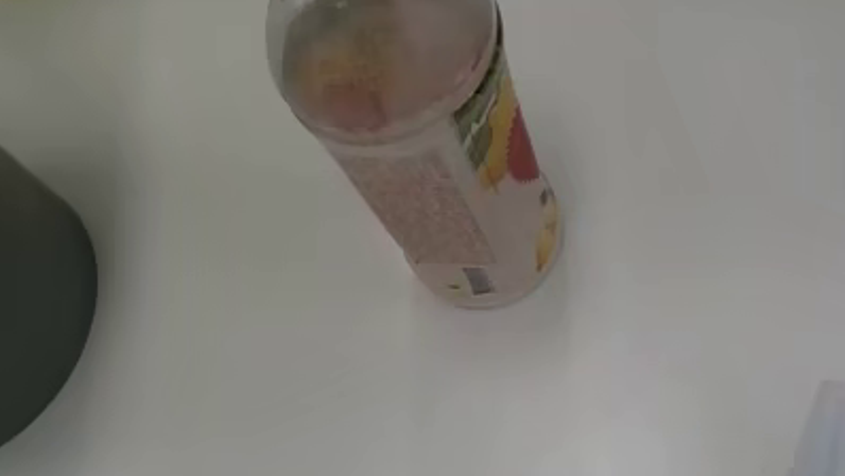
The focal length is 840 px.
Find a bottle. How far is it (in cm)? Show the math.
Pixel: (398, 49)
Edges: (281, 92), (499, 20)
Apparent size = sqrt((499 - 281)^2 + (92 - 20)^2) = 230 px
Physical size ≈ 6.3 cm
Depth = focal length * physical size / apparent size = 840 * 6.3 / 230 = 23.0 cm
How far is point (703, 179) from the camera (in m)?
0.363
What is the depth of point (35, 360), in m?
0.381
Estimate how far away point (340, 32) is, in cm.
20.9
